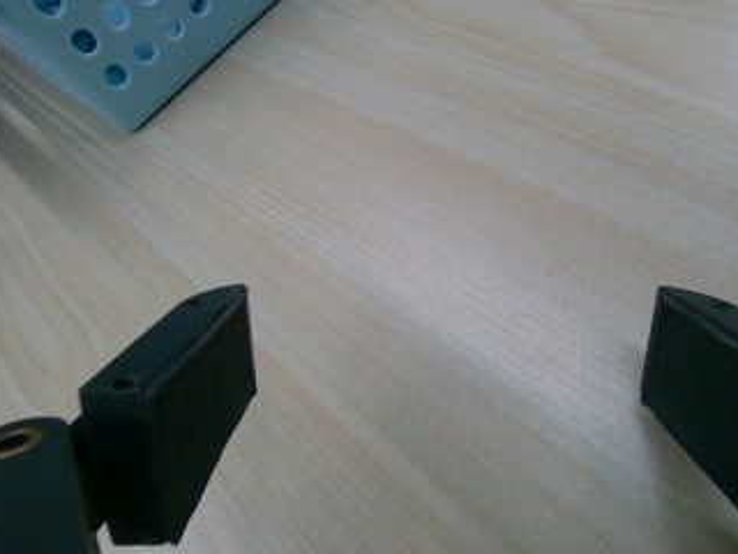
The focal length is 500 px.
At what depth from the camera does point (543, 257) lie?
0.413ft

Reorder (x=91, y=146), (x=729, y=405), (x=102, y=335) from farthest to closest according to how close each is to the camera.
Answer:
(x=91, y=146)
(x=102, y=335)
(x=729, y=405)

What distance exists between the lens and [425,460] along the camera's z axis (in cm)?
11.3

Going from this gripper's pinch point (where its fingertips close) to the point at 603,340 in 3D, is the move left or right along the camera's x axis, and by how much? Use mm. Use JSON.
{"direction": "right", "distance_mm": 37}

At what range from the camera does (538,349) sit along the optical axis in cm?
11.5

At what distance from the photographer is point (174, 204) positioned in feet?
0.620

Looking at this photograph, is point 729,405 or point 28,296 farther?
point 28,296

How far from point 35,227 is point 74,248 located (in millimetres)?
31

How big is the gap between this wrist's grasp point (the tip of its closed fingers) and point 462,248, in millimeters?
30

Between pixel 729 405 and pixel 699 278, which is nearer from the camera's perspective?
pixel 729 405

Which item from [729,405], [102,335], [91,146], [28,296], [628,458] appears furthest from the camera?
[91,146]

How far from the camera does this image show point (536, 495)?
0.101 metres

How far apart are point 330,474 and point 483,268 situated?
64mm

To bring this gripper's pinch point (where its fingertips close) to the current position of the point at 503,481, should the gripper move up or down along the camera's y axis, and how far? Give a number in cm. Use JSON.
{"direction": "down", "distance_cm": 3.7}

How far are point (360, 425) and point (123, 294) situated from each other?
0.333ft

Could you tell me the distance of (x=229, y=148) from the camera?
0.193 m

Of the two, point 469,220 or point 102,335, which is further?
point 102,335

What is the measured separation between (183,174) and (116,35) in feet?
0.188

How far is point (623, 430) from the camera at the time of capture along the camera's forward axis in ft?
0.331

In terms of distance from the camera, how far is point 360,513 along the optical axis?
0.112 metres

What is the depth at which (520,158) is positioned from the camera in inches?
5.65

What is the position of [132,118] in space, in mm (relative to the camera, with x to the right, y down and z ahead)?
(-98, -66, 214)

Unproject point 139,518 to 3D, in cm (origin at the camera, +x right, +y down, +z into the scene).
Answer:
(-3.1, 3.2, 6.9)

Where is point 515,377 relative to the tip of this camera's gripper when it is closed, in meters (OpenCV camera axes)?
(0.018, 0.017, 0.003)

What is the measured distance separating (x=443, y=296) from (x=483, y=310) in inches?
0.45

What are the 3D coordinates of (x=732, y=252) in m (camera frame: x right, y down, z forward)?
(0.084, -0.006, 0.110)
